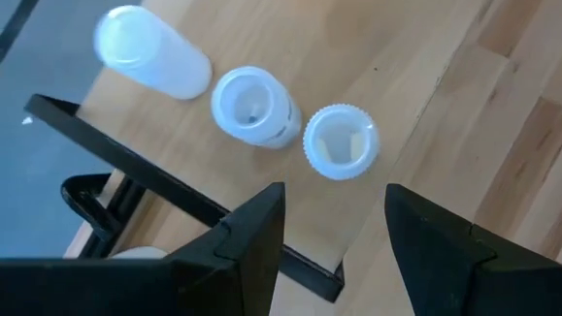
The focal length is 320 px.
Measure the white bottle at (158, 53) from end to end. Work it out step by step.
Physical span ~ 6.2 cm
Edges: (99, 23), (208, 80)
Apparent span = sqrt((208 - 99)**2 + (80 - 23)**2) = 123 px
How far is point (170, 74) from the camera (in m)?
0.161
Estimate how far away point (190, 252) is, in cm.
6.1
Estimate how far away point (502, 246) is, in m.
0.064
